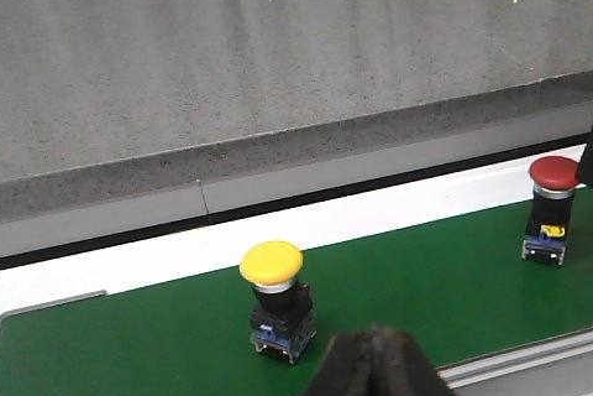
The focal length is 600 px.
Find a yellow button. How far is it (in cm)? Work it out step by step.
Position in the image: (274, 261)
Edges: (241, 262), (302, 262)
Apparent span = 302 - 241 = 61 px
Real span: about 3.6 cm
Distance = focal length * real span / apparent span = 600 * 3.6 / 61 = 35.4 cm
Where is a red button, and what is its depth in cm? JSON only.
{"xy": [552, 173], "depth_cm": 42.2}
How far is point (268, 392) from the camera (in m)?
0.38
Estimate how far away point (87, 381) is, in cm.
39.7
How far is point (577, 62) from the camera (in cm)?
68.8
